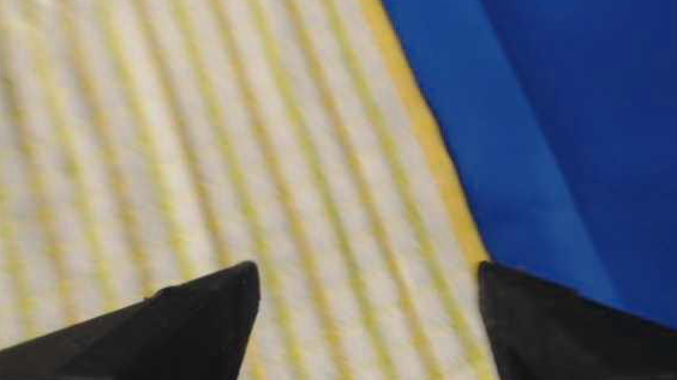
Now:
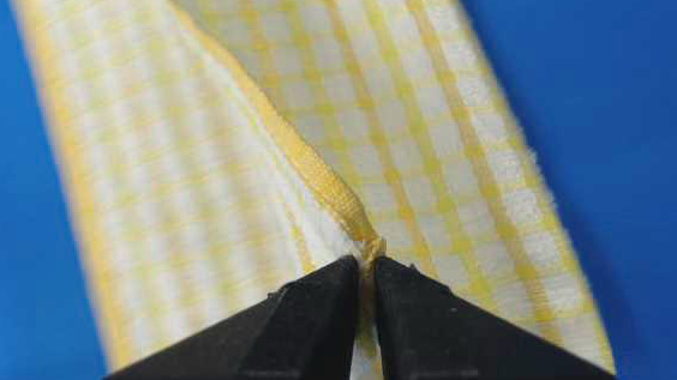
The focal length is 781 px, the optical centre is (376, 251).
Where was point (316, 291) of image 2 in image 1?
on the gripper
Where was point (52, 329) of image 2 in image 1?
out of view
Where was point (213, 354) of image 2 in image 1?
on the gripper
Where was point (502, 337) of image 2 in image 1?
on the gripper
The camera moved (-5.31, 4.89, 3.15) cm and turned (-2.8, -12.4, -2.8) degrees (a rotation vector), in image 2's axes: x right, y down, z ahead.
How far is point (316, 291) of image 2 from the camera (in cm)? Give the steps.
Match in image 1: it moves with the camera, so can't triangulate
Depth by eye ≈ 12.4 cm
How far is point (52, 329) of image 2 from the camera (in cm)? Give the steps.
Match in image 1: out of view, so can't triangulate
Depth by eye ≈ 26.2 cm
